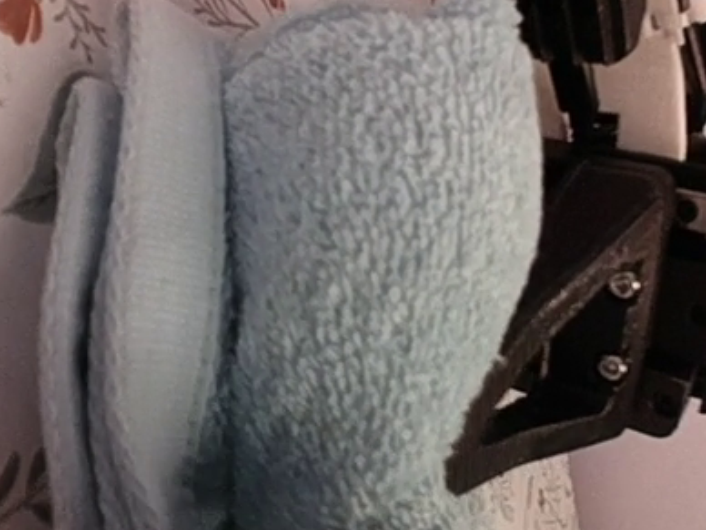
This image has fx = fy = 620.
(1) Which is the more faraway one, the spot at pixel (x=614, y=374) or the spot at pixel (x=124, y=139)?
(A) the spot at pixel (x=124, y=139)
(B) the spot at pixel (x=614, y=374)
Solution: (B)
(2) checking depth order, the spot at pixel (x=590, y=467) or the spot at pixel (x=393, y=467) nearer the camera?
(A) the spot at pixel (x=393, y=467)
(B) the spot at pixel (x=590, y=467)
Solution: (A)
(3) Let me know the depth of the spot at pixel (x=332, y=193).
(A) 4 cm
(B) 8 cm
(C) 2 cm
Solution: (B)
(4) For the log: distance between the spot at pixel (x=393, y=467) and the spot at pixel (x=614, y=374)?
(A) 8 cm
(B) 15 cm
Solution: (A)
